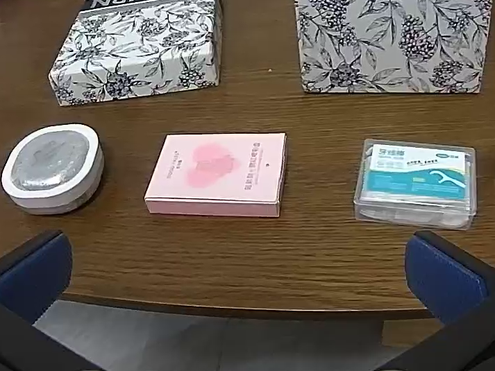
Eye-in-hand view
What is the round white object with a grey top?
A round container
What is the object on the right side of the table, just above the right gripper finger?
It is a clear plastic case with a blue and white label.
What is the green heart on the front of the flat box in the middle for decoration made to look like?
The heart-like shape is pink, not green
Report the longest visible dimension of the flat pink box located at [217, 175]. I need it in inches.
From one end to the other, the flat pink box located at [217, 175] is roughly 3.7 inches.
